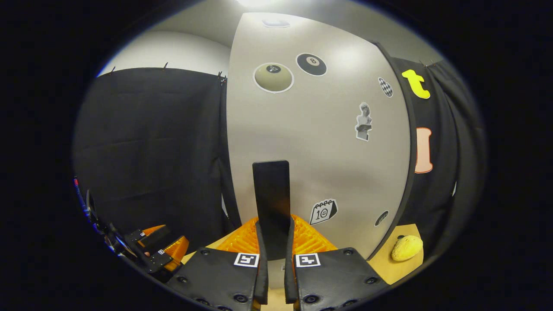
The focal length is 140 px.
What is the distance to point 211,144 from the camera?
1.919 feet

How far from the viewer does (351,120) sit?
0.17 meters

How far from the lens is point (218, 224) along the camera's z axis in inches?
22.67

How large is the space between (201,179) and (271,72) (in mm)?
576

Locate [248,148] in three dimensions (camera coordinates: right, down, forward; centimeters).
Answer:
(-3.2, -1.3, 15.1)

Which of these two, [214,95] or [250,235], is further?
[214,95]

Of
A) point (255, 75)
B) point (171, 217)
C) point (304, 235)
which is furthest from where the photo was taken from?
point (171, 217)

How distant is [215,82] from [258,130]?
0.67 m

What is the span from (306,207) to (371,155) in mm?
137

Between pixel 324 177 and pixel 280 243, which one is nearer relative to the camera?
pixel 280 243

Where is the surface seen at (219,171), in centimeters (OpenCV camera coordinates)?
(-27.1, 6.9, 61.0)

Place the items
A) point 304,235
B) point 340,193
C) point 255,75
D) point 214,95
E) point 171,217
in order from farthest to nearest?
point 214,95, point 171,217, point 340,193, point 255,75, point 304,235

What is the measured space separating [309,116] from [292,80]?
60mm

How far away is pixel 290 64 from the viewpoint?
15.2 cm

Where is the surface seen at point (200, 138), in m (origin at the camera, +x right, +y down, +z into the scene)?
(-0.347, -0.106, 0.549)

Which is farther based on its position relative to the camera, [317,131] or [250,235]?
[317,131]

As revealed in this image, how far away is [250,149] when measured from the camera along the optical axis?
5.96 inches

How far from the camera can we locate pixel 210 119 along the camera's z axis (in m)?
0.57

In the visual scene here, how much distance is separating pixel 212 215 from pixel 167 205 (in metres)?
0.23

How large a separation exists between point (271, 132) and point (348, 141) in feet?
0.35

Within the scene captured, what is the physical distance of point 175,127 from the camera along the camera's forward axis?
459mm

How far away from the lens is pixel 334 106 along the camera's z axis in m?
0.17

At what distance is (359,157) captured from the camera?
17.7 cm
